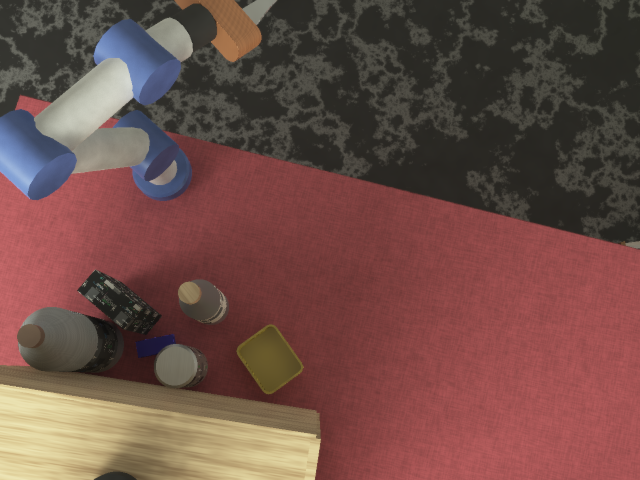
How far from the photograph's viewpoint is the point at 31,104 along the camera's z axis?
1.36 m

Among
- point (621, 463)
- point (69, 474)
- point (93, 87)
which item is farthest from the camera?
point (621, 463)

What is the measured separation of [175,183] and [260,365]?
336 millimetres

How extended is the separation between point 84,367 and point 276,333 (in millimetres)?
314

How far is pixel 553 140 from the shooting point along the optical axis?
2153 millimetres

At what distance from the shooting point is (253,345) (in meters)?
1.28

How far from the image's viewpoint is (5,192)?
4.365 ft

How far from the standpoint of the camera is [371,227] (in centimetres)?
132.2

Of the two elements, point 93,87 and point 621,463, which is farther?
point 621,463

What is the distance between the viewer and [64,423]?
2.418 ft

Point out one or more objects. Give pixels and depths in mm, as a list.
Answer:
- tray (269, 359): 1279 mm
- block (154, 345): 1270 mm

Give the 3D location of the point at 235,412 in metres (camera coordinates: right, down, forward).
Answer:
(-0.096, 0.197, 0.880)

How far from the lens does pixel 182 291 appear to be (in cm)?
107.0

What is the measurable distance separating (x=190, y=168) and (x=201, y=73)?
3.081 ft

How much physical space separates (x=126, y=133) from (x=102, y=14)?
1.28 m

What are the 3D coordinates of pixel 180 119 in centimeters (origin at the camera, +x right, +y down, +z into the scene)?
(-39.0, -33.7, 215.9)

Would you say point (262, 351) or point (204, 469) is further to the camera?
point (262, 351)

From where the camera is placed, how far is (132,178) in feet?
4.38
